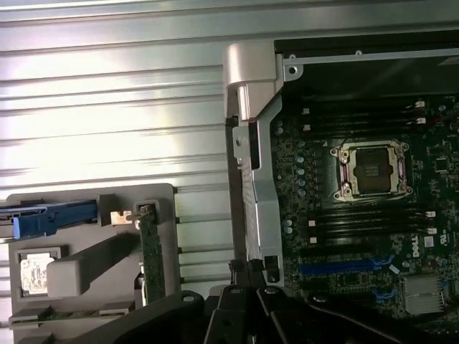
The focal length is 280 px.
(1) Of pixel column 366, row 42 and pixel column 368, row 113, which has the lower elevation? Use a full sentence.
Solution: Of pixel column 366, row 42 and pixel column 368, row 113, pixel column 368, row 113 is lower.
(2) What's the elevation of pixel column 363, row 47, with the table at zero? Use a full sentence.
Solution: Pixel column 363, row 47 is 16.3 centimeters above the table.
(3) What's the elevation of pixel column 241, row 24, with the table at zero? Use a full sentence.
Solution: Relative to the table, the height of pixel column 241, row 24 is 0.0 centimeters.
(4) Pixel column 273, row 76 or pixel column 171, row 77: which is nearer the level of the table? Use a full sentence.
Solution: The one that's lower is pixel column 171, row 77.
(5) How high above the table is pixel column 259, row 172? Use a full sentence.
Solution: Measured up from the table, pixel column 259, row 172 is at 15.1 centimeters.
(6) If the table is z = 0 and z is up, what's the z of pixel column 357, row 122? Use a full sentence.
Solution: Measured up from the table, pixel column 357, row 122 is at 1.6 centimeters.
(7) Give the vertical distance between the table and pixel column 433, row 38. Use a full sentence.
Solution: Relative to the table, the height of pixel column 433, row 38 is 15.2 centimeters.
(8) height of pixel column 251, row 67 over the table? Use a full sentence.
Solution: Measured up from the table, pixel column 251, row 67 is at 16.5 centimeters.
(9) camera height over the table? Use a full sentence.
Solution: The lens's height over the table is 37.1 centimeters.
